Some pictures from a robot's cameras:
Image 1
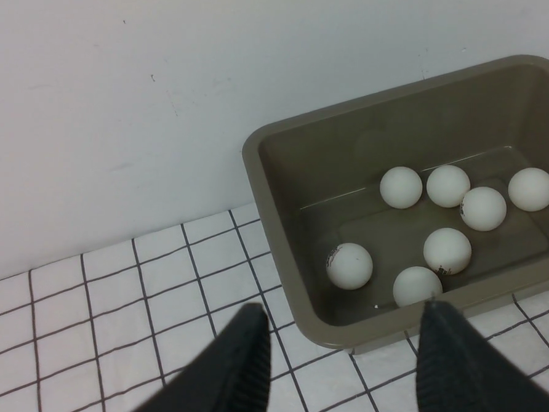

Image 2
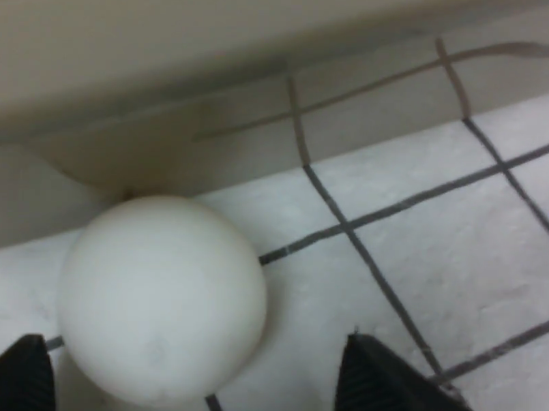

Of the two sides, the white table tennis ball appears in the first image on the right.
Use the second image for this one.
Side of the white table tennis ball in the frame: left.
